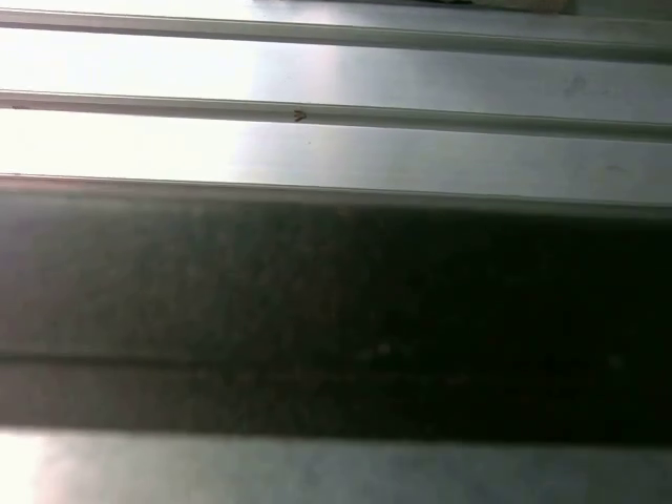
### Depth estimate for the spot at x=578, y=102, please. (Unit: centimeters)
Somewhere near 20.0 cm.

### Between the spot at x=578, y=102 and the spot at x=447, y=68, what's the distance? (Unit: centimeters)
I get 6.5 cm.

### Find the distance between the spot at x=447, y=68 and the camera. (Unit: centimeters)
It's about 20.1 cm away.

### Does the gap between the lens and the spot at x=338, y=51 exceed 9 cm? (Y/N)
Y

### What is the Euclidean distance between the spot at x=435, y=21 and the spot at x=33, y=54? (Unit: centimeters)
Approximately 19.4 cm.

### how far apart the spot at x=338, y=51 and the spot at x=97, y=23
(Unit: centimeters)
About 11.8 cm.

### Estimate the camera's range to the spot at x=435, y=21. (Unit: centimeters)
It's roughly 20.2 cm from the lens.

